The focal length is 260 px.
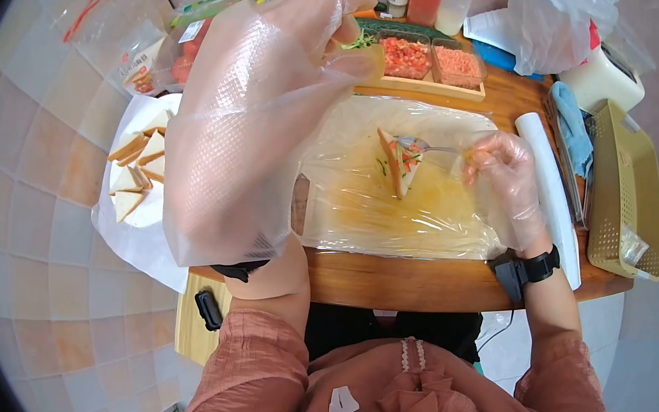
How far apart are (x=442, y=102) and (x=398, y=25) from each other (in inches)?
6.83

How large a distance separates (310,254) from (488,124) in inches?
13.94

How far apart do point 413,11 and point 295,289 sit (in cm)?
52.8

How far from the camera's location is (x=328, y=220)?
1.148ft

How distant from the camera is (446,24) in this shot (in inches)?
15.37

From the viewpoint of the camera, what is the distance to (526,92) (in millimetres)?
377

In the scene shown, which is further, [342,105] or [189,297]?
[189,297]

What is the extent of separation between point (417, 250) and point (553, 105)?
15.50 inches

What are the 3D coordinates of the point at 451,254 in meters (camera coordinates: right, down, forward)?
(0.166, 0.068, 0.325)

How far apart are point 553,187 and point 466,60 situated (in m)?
0.26

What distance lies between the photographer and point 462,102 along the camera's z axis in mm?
376

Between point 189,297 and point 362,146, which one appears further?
point 189,297

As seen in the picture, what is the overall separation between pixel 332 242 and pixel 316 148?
0.14 m

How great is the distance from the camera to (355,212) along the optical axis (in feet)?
1.15

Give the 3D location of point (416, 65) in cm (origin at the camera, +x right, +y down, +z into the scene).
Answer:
(13.2, -22.0, 34.8)

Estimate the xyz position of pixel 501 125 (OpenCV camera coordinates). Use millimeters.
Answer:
(296, -139, 362)

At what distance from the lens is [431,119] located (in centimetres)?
36.6

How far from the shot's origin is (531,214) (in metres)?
0.23

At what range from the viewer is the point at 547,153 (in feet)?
0.99

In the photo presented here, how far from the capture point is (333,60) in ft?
0.38
